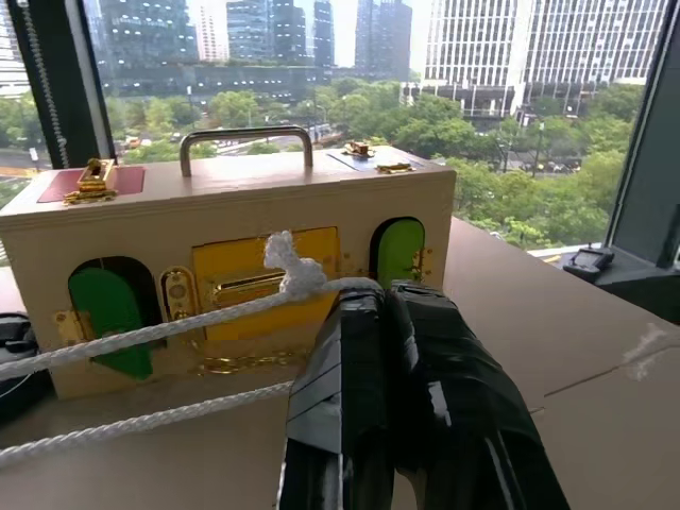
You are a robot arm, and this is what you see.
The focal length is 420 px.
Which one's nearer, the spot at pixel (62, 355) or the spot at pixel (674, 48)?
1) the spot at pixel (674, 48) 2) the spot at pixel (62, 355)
2)
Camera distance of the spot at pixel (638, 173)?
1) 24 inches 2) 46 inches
2)
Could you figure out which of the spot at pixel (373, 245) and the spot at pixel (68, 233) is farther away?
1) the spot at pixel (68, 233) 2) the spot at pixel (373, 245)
2)
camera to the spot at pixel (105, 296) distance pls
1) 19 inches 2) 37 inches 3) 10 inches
3)
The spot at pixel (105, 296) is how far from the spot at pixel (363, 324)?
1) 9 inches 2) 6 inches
1)
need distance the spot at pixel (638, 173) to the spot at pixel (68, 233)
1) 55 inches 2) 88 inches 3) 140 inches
1)
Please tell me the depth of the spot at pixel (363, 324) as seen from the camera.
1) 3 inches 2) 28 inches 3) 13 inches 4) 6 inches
1)
